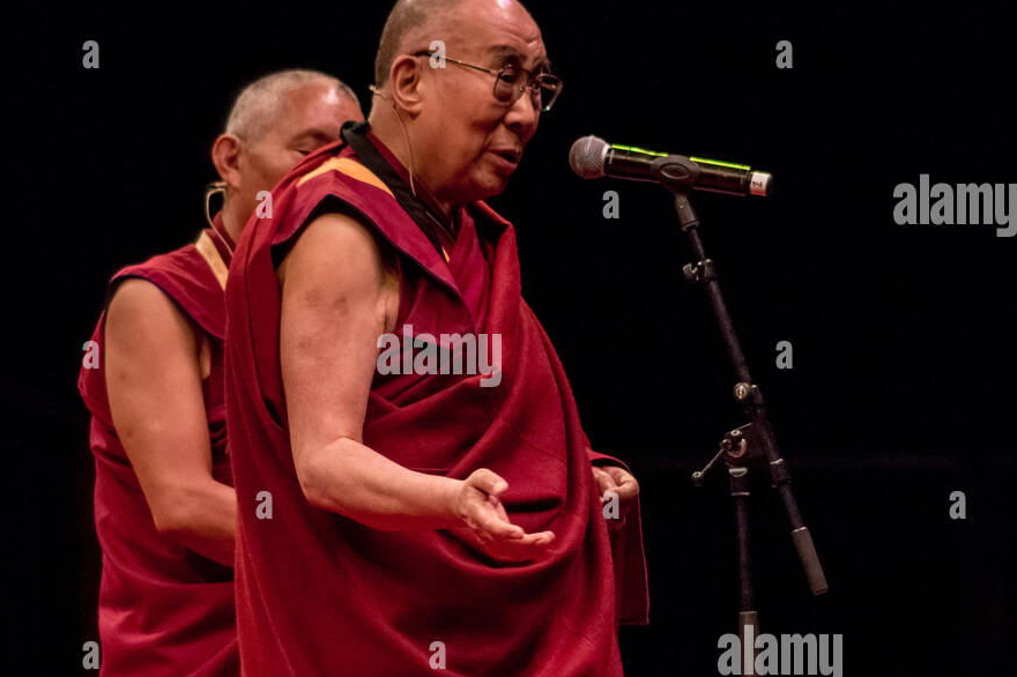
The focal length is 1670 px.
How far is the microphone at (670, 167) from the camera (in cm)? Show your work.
Edges: (569, 154), (772, 180)
Physical size across the view ≈ 27.0 cm
Size in pixels = √((772 - 569)² + (180 - 154)²) = 205 px
Depth = focal length × physical size / size in pixels = 1670 × 27.0 / 205 = 220.0 cm
